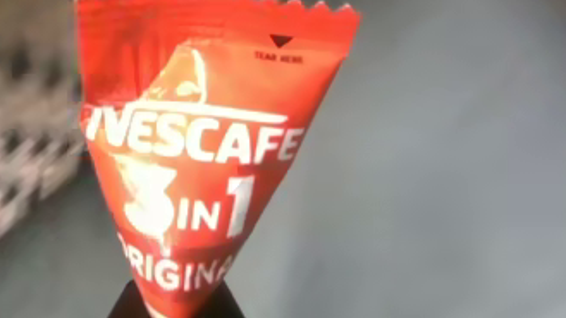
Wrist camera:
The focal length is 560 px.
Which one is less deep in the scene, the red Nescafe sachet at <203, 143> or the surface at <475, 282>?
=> The red Nescafe sachet at <203, 143> is nearer.
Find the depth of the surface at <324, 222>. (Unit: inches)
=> Maybe 12 in.
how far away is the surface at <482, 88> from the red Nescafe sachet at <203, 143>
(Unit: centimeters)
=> About 25 cm.
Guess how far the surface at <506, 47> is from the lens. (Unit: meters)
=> The surface at <506, 47> sits about 0.29 m away.
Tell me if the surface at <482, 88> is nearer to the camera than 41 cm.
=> yes
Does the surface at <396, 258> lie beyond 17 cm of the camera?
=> yes
